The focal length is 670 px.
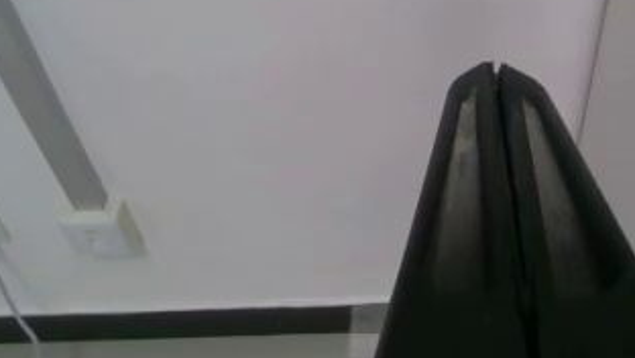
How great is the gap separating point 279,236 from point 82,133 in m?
0.278

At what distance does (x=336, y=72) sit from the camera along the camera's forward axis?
709mm

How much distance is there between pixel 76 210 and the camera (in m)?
0.890

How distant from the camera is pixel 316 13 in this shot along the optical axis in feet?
2.151

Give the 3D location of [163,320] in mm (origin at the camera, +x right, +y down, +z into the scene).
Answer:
(-223, 209, 1089)

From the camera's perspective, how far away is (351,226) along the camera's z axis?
0.906 metres

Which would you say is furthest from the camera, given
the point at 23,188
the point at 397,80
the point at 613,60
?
the point at 23,188

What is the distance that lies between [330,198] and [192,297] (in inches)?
12.35

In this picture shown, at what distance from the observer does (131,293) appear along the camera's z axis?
3.466 feet

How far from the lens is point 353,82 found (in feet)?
2.350

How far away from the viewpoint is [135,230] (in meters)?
0.934

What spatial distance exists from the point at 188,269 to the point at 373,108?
408 millimetres

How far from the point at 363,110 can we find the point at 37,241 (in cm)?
49.7

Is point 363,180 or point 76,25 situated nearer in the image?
point 76,25

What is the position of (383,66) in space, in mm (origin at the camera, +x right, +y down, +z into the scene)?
(70, -119, 695)

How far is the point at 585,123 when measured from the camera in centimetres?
71.1

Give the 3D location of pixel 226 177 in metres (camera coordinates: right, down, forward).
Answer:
(-0.106, -0.004, 0.850)

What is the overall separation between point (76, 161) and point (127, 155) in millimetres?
55

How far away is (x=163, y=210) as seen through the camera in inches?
35.69

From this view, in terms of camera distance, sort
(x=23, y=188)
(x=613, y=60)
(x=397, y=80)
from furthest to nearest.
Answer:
(x=23, y=188)
(x=397, y=80)
(x=613, y=60)

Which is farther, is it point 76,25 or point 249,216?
point 249,216

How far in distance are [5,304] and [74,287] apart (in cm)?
12.0

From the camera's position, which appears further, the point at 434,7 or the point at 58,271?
the point at 58,271
